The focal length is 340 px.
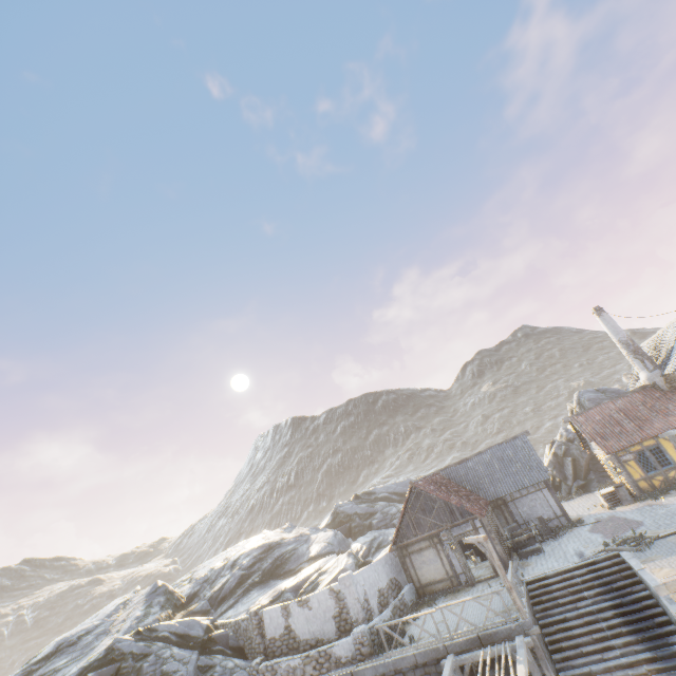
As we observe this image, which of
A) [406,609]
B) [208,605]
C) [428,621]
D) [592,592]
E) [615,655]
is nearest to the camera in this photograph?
[615,655]

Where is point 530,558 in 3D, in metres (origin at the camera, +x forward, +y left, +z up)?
(19.14, -10.92, -12.47)

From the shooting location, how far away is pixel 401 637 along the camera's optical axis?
15938mm

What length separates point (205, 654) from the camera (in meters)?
18.4

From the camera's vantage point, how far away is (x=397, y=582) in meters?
19.9

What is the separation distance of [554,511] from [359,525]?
826 inches

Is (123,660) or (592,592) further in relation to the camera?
(123,660)

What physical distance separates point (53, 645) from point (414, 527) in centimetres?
2521

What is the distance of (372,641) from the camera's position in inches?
617

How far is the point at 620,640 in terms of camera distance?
12.8 m

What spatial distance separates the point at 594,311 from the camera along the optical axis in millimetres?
26453

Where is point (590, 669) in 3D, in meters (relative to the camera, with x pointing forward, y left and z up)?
(12.55, -9.39, -12.29)

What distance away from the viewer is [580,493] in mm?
28656

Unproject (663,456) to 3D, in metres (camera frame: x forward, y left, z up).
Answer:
(20.98, -20.23, -7.38)

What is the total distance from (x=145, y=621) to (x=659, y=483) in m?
33.4

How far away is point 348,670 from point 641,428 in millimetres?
22384

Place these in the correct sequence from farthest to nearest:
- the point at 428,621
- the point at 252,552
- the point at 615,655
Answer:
the point at 252,552 → the point at 428,621 → the point at 615,655

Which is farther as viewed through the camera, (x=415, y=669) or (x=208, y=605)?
(x=208, y=605)

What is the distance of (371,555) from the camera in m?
29.2

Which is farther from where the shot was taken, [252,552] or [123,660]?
[252,552]

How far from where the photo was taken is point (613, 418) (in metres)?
23.4

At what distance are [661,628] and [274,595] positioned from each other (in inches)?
822

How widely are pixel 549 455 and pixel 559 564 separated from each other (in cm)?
1790
